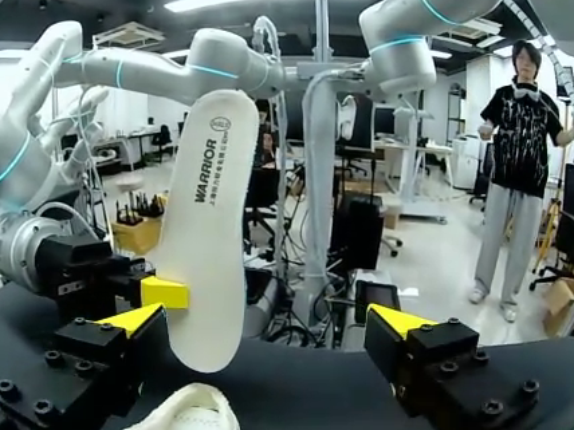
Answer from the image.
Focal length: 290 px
What depth does the camera see the spot at pixel (326, 36) at? (Unit: meters)
=> The depth is 0.859 meters.
Depth ordering question: the spot at pixel (291, 427) in front of the spot at pixel (500, 272) relative to the camera?
=> yes
Could you work out the distance between the spot at pixel (326, 36) and the spot at pixel (227, 351)? (Unit: meters)
=> Just about 1.005 meters.
what is distance between the spot at pixel (314, 381) and the spot at pixel (187, 233)
(Unit: meters)
=> Roughly 0.239 meters in a straight line.
I want to know how far the spot at pixel (369, 204) is from the camera. (Unit: meters)
=> 1.410 meters or so.
Which of the spot at pixel (227, 351) and the spot at pixel (314, 381) is at the front, depth-wise?
=> the spot at pixel (227, 351)
